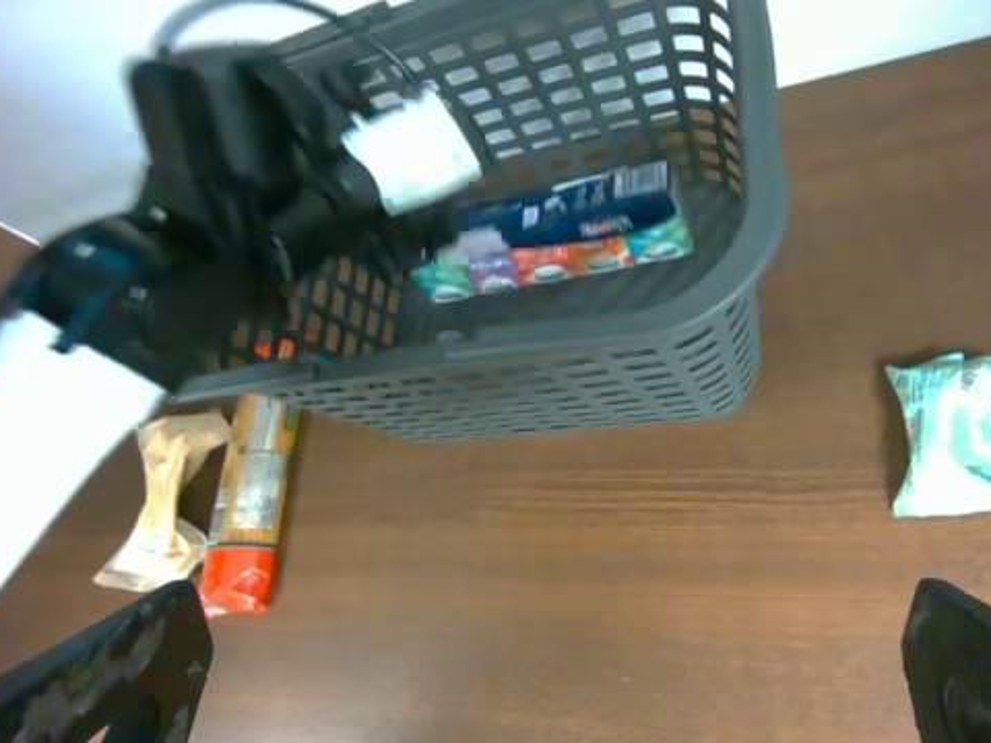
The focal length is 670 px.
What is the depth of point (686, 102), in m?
0.541
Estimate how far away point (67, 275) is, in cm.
29.5
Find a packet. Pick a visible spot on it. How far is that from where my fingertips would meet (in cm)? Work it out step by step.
Where the fingertips would meet: pixel (560, 615), depth ≈ 9.5 cm
Packet: pixel (950, 389), depth ≈ 47.3 cm
Forward = object depth - fingertip depth = 47.3 - 9.5 = 37.8 cm
Right of the fingertips ≈ 27.7 cm
Down from the fingertips ≈ -2.1 cm
Distance = √(forward² + right² + down²) = √(37.8² + 27.7² + (-2.1)²) = 46.9 cm
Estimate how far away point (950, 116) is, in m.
0.595
